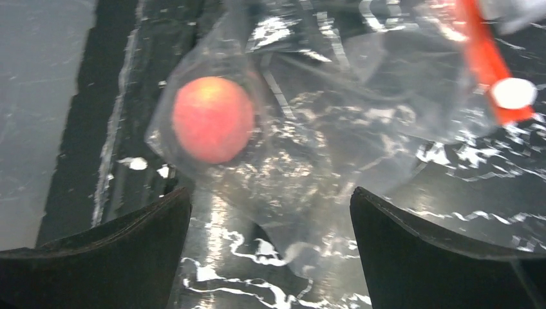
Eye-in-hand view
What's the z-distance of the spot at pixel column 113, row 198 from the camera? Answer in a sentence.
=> The spot at pixel column 113, row 198 is at a depth of 28.3 cm.
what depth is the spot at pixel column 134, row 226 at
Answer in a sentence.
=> Looking through the camera, the spot at pixel column 134, row 226 is about 9.1 cm away.
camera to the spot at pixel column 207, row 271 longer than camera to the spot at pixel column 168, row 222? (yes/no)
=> Yes.
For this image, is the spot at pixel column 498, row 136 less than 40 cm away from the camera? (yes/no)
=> Yes.
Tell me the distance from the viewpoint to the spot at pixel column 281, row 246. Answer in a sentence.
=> The camera's distance to the spot at pixel column 281, row 246 comes out to 26.9 cm.
